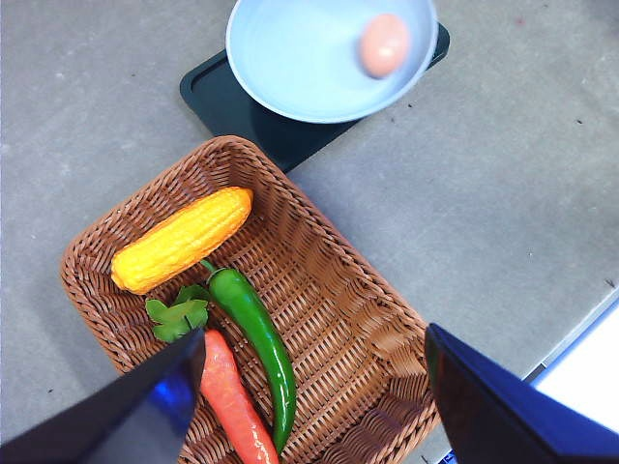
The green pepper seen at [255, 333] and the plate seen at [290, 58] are 30.2 centimeters apart.
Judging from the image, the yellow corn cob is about 13.7 centimeters long.
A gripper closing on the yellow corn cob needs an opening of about 4.6 centimeters.
